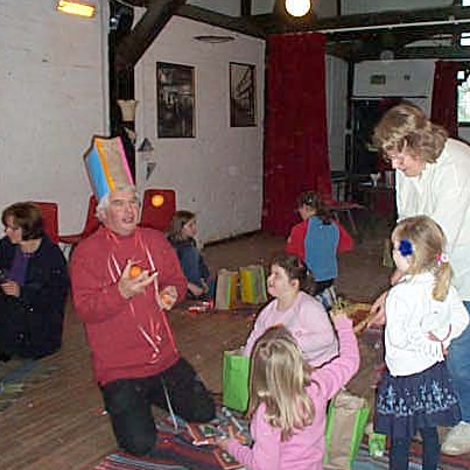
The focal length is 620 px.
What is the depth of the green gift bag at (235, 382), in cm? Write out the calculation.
Edges: (236, 350), (234, 411)
Real size ≈ 32.2 cm
Apparent size = √((236 - 234)² + (411 - 350)²) = 61 px
Distance from the camera = focal length · real size / apparent size = 620 · 32.2 / 61 = 327.3 cm
